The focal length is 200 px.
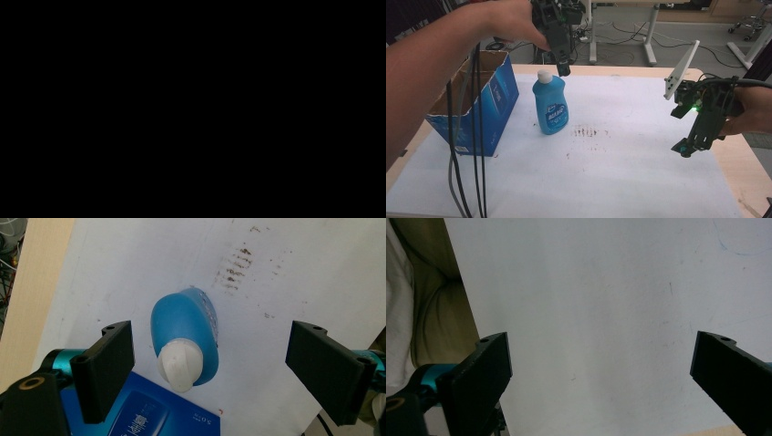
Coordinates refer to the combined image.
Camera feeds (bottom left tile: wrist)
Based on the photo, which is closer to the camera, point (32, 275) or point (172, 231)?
point (172, 231)

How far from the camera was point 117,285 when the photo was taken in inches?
12.91

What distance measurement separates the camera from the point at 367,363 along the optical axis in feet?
0.212

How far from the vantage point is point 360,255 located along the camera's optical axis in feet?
0.921

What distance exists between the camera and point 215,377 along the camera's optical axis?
1.133 feet

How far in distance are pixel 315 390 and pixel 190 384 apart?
0.073 m

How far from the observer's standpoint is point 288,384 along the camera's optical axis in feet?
1.095

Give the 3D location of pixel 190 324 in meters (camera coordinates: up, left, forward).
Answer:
(0.002, 0.003, 0.158)

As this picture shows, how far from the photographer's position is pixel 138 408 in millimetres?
294

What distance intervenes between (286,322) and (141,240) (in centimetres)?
26.2

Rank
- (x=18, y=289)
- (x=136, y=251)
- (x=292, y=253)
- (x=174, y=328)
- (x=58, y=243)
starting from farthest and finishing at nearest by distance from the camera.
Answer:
(x=18, y=289), (x=58, y=243), (x=136, y=251), (x=292, y=253), (x=174, y=328)

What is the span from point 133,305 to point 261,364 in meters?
0.238

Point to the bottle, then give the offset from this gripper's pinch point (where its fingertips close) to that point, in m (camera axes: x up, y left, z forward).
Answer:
(185, 341), offset (-0.003, 0.015, 0.030)

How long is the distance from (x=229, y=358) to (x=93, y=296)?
10.02 inches

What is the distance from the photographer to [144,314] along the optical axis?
334 millimetres

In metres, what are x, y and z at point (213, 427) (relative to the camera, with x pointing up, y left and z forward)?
(-0.168, -0.034, 0.329)

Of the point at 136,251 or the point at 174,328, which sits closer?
the point at 174,328

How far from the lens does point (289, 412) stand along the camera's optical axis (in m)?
0.345
